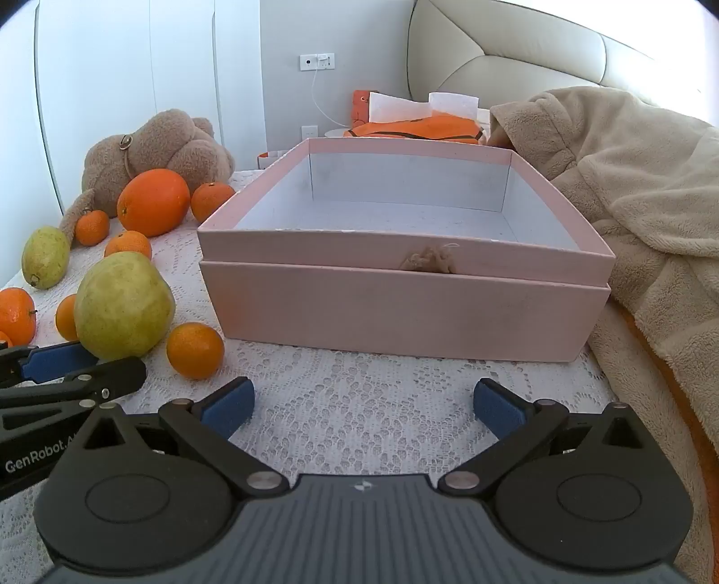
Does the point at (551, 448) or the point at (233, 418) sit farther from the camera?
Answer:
The point at (233, 418) sits farther back.
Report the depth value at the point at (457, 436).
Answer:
Estimated at 13.2 centimetres.
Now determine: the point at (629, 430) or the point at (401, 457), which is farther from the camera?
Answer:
The point at (401, 457).
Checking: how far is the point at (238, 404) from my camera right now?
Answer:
Looks like 11.4 centimetres.
